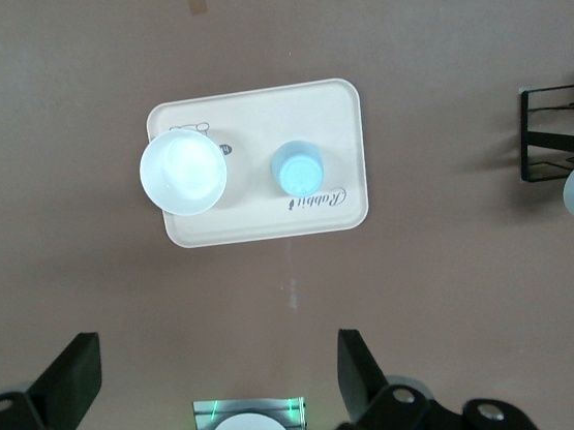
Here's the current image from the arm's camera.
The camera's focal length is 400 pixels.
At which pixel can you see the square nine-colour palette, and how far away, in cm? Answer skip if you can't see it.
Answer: skip
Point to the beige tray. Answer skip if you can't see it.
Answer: (253, 223)
